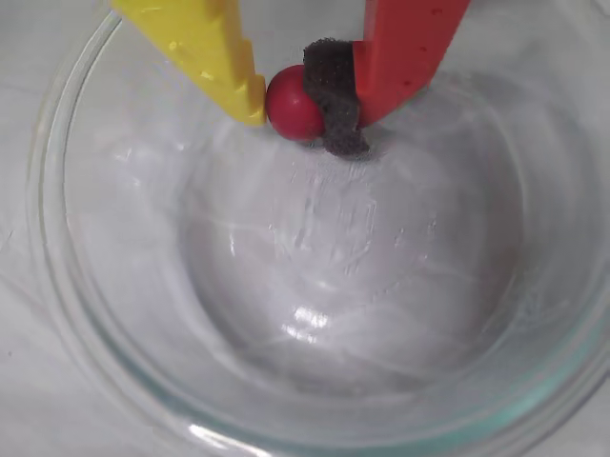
(1) how far is the spot at pixel (356,194) from the spot at pixel (338,207) in real life
Solution: 1.0 cm.
(2) Measure how far the spot at pixel (264,60) and the spot at pixel (451,175) are from each other.
Solution: 9.6 cm.
(3) Tell me the distance between the spot at pixel (175,128) and the spot at pixel (356,279).
Solution: 11.1 cm.
